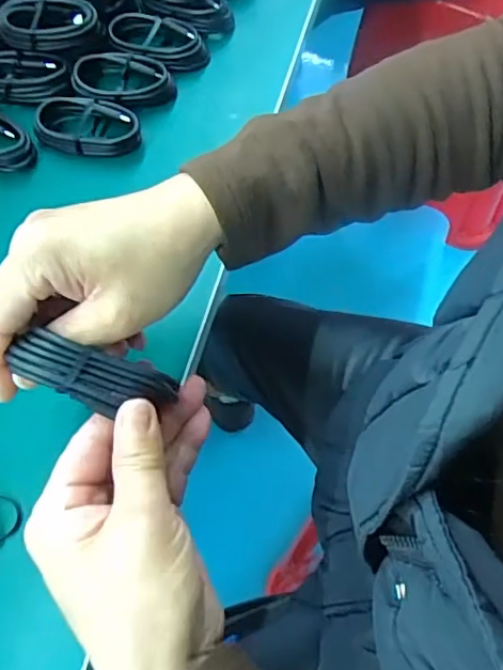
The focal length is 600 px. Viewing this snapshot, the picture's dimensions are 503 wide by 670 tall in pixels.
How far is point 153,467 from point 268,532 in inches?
31.79

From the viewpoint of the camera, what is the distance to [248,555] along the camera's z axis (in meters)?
0.997

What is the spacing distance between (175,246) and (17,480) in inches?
6.79

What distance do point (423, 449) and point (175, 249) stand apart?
5.27 inches

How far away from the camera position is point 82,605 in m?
0.229

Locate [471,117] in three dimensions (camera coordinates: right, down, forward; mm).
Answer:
(112, -111, 295)

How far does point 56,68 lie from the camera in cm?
41.8

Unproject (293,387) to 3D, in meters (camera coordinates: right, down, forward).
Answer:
(0.042, 0.052, 0.606)

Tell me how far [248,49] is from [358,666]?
0.429 meters

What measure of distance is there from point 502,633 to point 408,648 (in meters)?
0.104

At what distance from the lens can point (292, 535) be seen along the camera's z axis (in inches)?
39.94

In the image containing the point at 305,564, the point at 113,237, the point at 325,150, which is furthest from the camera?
the point at 305,564

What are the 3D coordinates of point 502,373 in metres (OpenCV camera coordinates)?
(0.070, 0.011, 0.165)

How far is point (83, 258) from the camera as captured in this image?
0.804 ft

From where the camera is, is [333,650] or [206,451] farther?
[206,451]

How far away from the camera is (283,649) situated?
0.493 metres

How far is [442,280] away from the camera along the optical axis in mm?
992

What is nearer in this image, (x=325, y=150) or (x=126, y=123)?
(x=325, y=150)

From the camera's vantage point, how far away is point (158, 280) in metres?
0.256

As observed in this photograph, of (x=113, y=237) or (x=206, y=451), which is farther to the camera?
(x=206, y=451)

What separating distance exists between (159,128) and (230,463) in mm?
714

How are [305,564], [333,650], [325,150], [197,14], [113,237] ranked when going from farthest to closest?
[305,564]
[197,14]
[333,650]
[325,150]
[113,237]

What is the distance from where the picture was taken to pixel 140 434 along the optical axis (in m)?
0.256
